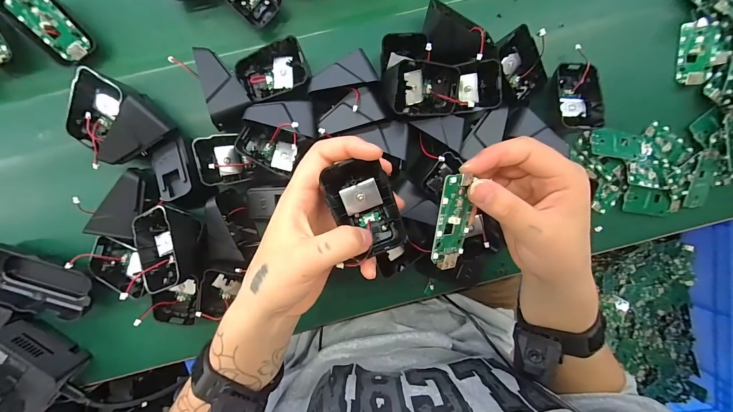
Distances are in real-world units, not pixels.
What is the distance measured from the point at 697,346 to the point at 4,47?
125.6cm

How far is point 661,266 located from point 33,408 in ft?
3.445

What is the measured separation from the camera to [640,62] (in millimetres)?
341

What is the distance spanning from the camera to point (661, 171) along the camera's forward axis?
1.121 feet

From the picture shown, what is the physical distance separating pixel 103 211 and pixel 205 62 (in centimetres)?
16.2

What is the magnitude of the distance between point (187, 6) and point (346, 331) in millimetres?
412

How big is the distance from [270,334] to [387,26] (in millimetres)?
307

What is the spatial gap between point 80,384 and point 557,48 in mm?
631

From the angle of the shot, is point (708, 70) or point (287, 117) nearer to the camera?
point (287, 117)

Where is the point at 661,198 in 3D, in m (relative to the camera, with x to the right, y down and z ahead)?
(0.327, -0.008, 0.350)

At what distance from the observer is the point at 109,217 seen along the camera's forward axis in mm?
287

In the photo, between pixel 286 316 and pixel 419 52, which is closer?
pixel 286 316

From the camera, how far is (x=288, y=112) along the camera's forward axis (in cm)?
28.8

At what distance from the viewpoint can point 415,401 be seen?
0.243 m

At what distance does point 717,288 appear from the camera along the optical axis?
66.7cm

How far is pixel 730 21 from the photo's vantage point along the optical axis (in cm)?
32.2

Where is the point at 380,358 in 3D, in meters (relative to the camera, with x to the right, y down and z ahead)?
(0.015, 0.156, 0.323)

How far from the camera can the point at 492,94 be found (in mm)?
299

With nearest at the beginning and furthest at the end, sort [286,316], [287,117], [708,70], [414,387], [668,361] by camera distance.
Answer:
[286,316]
[414,387]
[287,117]
[708,70]
[668,361]

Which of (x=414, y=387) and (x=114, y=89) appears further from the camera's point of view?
(x=114, y=89)

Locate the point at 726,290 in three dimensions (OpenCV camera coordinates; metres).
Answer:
(0.744, 0.175, 0.653)

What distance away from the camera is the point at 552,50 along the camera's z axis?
1.112 feet

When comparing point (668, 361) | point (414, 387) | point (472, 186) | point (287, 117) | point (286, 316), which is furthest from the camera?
point (668, 361)
